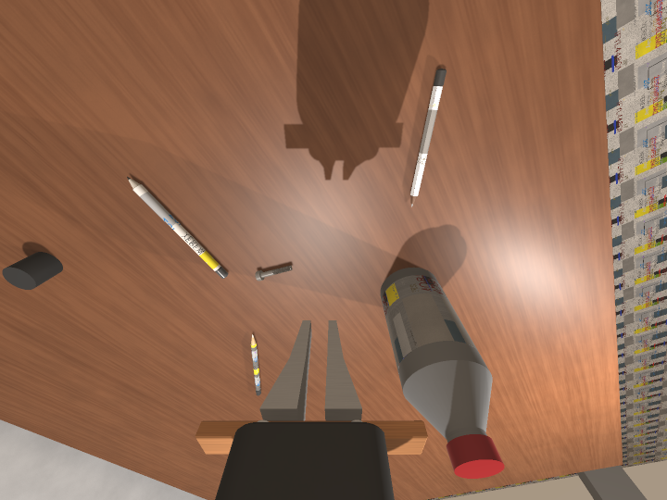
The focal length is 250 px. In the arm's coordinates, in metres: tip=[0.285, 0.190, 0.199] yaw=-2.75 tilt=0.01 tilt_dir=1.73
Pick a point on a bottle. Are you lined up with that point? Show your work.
Bottle: pixel (441, 368)
Going straight down, the gripper lands at: (326, 231)
Gap right in the image ≈ 0.087 m
Gap up in the image ≈ -0.052 m
Image right, in the arm's axes = (cos(yaw), sin(yaw)) = (cos(-2.75), sin(-2.75)) = (-0.924, -0.382)
Image up, in the arm's axes = (-sin(yaw), cos(yaw)) = (0.382, -0.924)
Move = gap right · image right + gap up · image up = 0.087 · (-0.924, -0.382) + (-0.052) · (0.382, -0.924) = (-0.100, 0.015) m
New position = tip + move = (0.285, 0.190) + (-0.100, 0.015) = (0.185, 0.205) m
Length of the move = √((-0.100)² + 0.015²) = 0.101 m
Lined up (within 0.02 m)? 0.101 ≥ 0.02, so no
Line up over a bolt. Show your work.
Bolt: pixel (271, 272)
Going straight down, the gripper lands at: (326, 231)
Gap right in the image ≈ -0.063 m
Gap up in the image ≈ -0.048 m
Image right, in the arm's axes = (cos(yaw), sin(yaw)) = (cos(-2.75), sin(-2.75)) = (-0.924, -0.382)
Image up, in the arm's axes = (-sin(yaw), cos(yaw)) = (0.382, -0.924)
Move = gap right · image right + gap up · image up = -0.063 · (-0.924, -0.382) + (-0.048) · (0.382, -0.924) = (0.040, 0.068) m
New position = tip + move = (0.285, 0.190) + (0.040, 0.068) = (0.325, 0.258) m
Length of the move = √(0.040² + 0.068²) = 0.079 m
Lined up already (within 0.02 m)? 0.079 ≥ 0.02, so no
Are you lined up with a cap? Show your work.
Cap: pixel (32, 270)
Going straight down, the gripper lands at: (326, 231)
Gap right in the image ≈ -0.307 m
Gap up in the image ≈ -0.030 m
Image right, in the arm's axes = (cos(yaw), sin(yaw)) = (cos(-2.75), sin(-2.75)) = (-0.924, -0.382)
Image up, in the arm's axes = (-sin(yaw), cos(yaw)) = (0.382, -0.924)
Move = gap right · image right + gap up · image up = -0.307 · (-0.924, -0.382) + (-0.030) · (0.382, -0.924) = (0.272, 0.145) m
New position = tip + move = (0.285, 0.190) + (0.272, 0.145) = (0.557, 0.335) m
Length of the move = √(0.272² + 0.145²) = 0.308 m
Lined up (within 0.02 m)? 0.308 ≥ 0.02, so no
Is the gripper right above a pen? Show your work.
Pen: pixel (177, 228)
Going straight down, the gripper lands at: (326, 231)
Gap right in the image ≈ -0.151 m
Gap up in the image ≈ 0.009 m
Image right, in the arm's axes = (cos(yaw), sin(yaw)) = (cos(-2.75), sin(-2.75)) = (-0.924, -0.382)
Image up, in the arm's axes = (-sin(yaw), cos(yaw)) = (0.382, -0.924)
Move = gap right · image right + gap up · image up = -0.151 · (-0.924, -0.382) + 0.009 · (0.382, -0.924) = (0.143, 0.049) m
New position = tip + move = (0.285, 0.190) + (0.143, 0.049) = (0.428, 0.239) m
Length of the move = √(0.143² + 0.049²) = 0.151 m
Lined up (within 0.02 m)? 0.151 ≥ 0.02, so no
